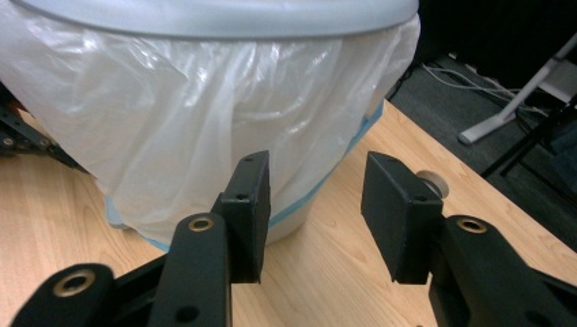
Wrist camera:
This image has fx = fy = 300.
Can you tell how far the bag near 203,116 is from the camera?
0.118 meters

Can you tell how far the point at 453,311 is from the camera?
0.063 meters

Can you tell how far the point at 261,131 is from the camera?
0.138 meters

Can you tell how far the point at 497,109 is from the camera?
1.667 meters

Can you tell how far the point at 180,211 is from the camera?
0.158 meters

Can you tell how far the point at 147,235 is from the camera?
0.230 meters

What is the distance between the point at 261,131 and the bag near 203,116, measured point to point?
0.030 meters

